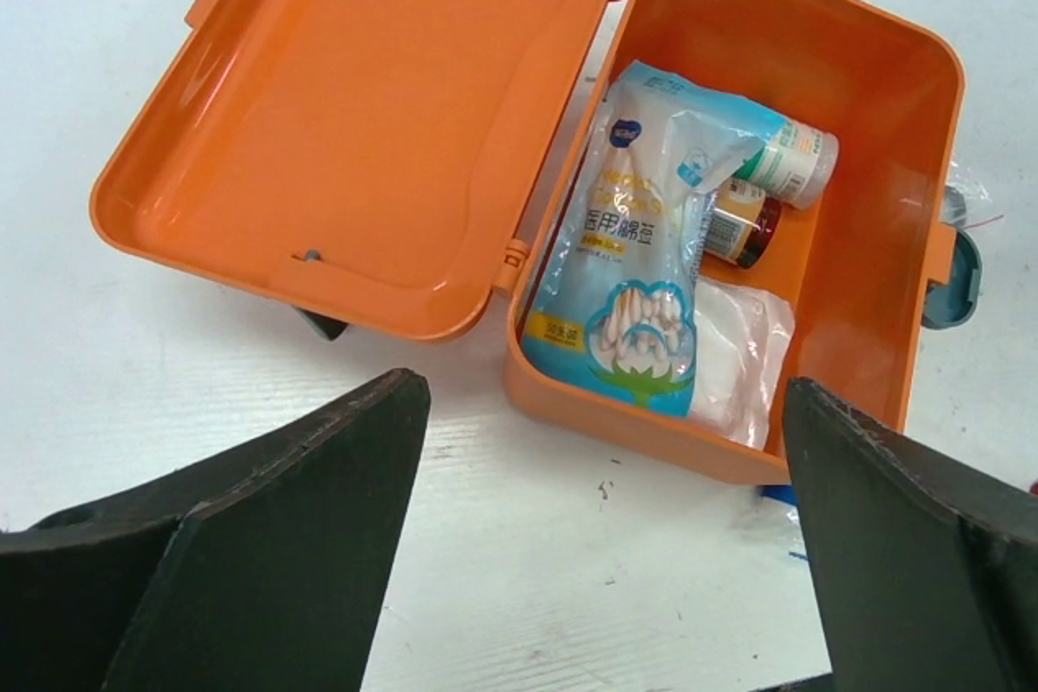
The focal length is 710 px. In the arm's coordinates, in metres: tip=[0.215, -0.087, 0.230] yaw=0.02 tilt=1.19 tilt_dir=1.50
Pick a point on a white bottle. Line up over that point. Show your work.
White bottle: at (790, 161)
Where the gripper would land: (514, 463)
Offset right in the image ≈ 0.136 m
Offset up in the image ≈ 0.162 m
Image right, in the arm's axes = (cos(yaw), sin(yaw)) = (cos(0.02), sin(0.02)) = (1.000, 0.020)
Image up, in the arm's axes = (-sin(yaw), cos(yaw)) = (-0.020, 1.000)
Move = offset right * image right + offset up * image up = 0.136 * (1.000, 0.020) + 0.162 * (-0.020, 1.000) = (0.133, 0.165) m
Goal = tip + move = (0.215, -0.087) + (0.133, 0.165) = (0.348, 0.078) m
Length of the move = sqrt(0.133^2 + 0.165^2) = 0.212 m
Lined up before moving (within 0.02 m)? 0.212 >= 0.02, so no
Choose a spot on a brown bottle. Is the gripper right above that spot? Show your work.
Brown bottle: at (738, 224)
Where the gripper would land: (514, 463)
Offset right in the image ≈ 0.104 m
Offset up in the image ≈ 0.122 m
Image right, in the arm's axes = (cos(yaw), sin(yaw)) = (cos(0.02), sin(0.02)) = (1.000, 0.020)
Image up, in the arm's axes = (-sin(yaw), cos(yaw)) = (-0.020, 1.000)
Move = offset right * image right + offset up * image up = 0.104 * (1.000, 0.020) + 0.122 * (-0.020, 1.000) = (0.102, 0.124) m
Goal = tip + move = (0.215, -0.087) + (0.102, 0.124) = (0.317, 0.037) m
Length of the move = sqrt(0.102^2 + 0.124^2) = 0.161 m
Lined up (within 0.02 m)? 0.161 >= 0.02, so no
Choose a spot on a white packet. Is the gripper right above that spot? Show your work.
White packet: at (749, 355)
Where the gripper would land: (514, 463)
Offset right in the image ≈ 0.118 m
Offset up in the image ≈ 0.059 m
Image right, in the arm's axes = (cos(yaw), sin(yaw)) = (cos(0.02), sin(0.02)) = (1.000, 0.020)
Image up, in the arm's axes = (-sin(yaw), cos(yaw)) = (-0.020, 1.000)
Move = offset right * image right + offset up * image up = 0.118 * (1.000, 0.020) + 0.059 * (-0.020, 1.000) = (0.117, 0.061) m
Goal = tip + move = (0.215, -0.087) + (0.117, 0.061) = (0.332, -0.026) m
Length of the move = sqrt(0.117^2 + 0.061^2) = 0.132 m
Lined up (within 0.02 m)? 0.132 >= 0.02, so no
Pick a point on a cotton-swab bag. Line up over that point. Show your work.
Cotton-swab bag: at (638, 232)
Where the gripper would land: (514, 463)
Offset right in the image ≈ 0.049 m
Offset up in the image ≈ 0.108 m
Image right, in the arm's axes = (cos(yaw), sin(yaw)) = (cos(0.02), sin(0.02)) = (1.000, 0.020)
Image up, in the arm's axes = (-sin(yaw), cos(yaw)) = (-0.020, 1.000)
Move = offset right * image right + offset up * image up = 0.049 * (1.000, 0.020) + 0.108 * (-0.020, 1.000) = (0.047, 0.109) m
Goal = tip + move = (0.215, -0.087) + (0.047, 0.109) = (0.262, 0.022) m
Length of the move = sqrt(0.047^2 + 0.109^2) = 0.119 m
Lined up before moving (within 0.02 m)? 0.119 >= 0.02, so no
